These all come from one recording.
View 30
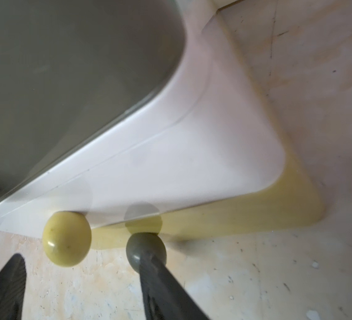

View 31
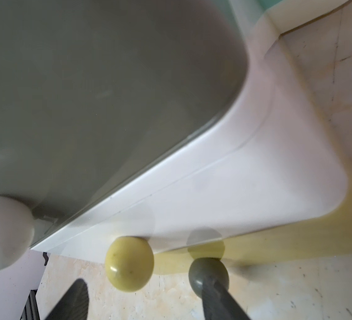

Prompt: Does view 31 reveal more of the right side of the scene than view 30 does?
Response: no

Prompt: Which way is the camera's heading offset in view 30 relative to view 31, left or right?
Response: right

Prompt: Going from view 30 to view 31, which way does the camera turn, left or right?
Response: left

